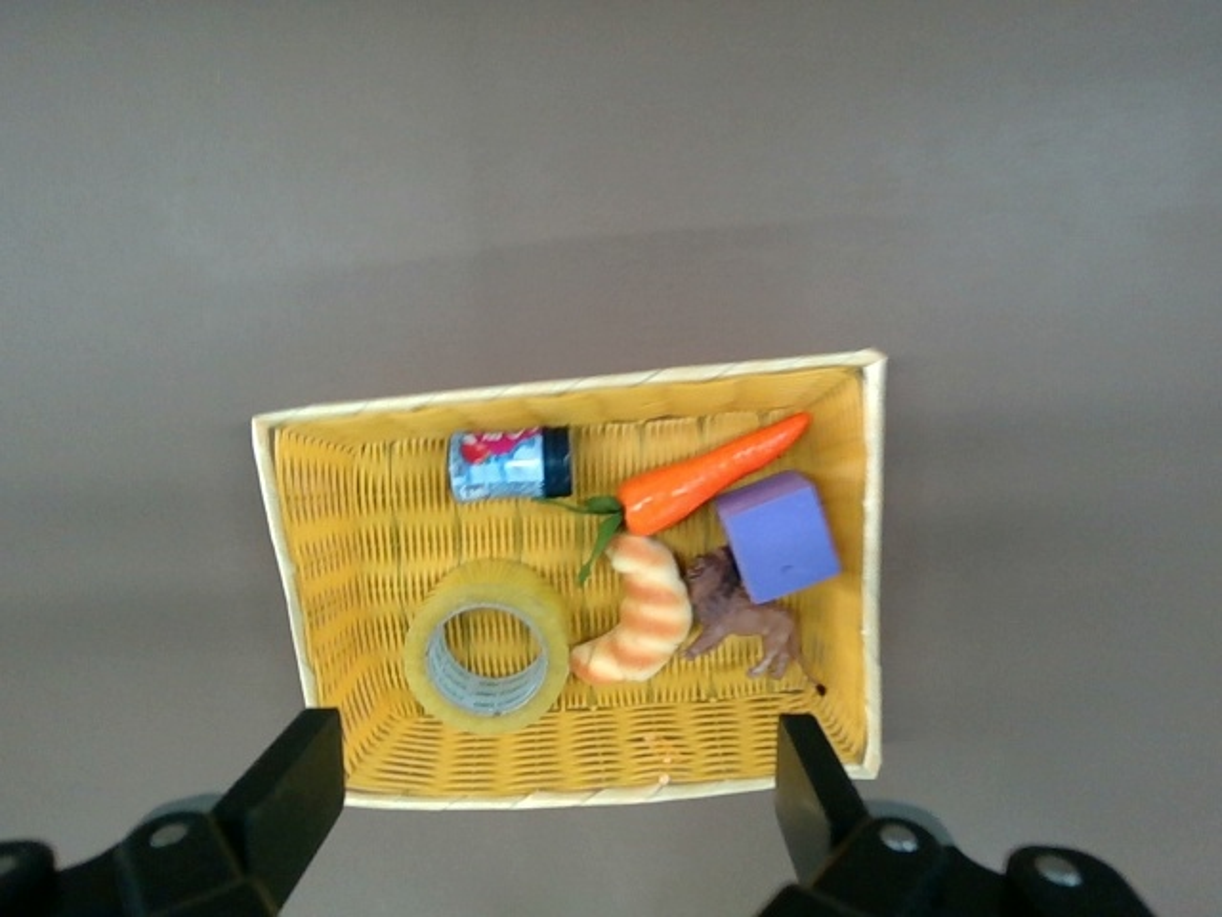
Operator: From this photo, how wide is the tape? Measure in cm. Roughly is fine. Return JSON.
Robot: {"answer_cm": 11}
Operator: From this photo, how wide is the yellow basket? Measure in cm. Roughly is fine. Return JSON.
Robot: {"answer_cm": 38}
